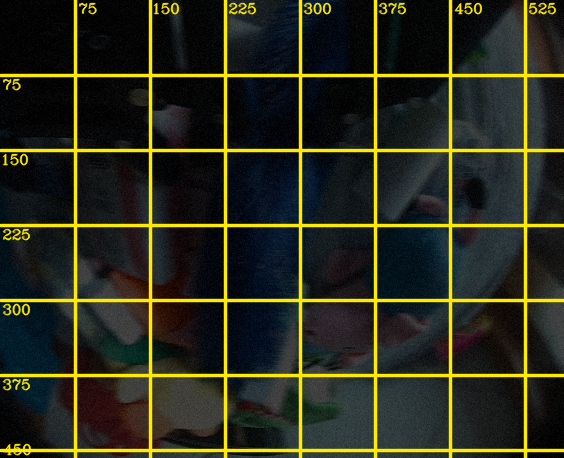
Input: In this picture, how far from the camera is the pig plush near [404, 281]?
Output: 15.2 centimeters.
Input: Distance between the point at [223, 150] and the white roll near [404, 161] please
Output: 13.6 centimeters.
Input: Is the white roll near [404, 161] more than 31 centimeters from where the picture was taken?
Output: Nope.
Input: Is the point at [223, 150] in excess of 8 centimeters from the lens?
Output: Yep.
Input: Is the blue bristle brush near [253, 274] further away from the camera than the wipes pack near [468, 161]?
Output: Nope.
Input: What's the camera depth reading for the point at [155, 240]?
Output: 10.8 centimeters.
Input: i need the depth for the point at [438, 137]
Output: 12.7 centimeters.
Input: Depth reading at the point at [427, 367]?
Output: 39.6 centimeters.
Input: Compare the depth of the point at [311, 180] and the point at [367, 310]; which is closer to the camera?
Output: The point at [311, 180].
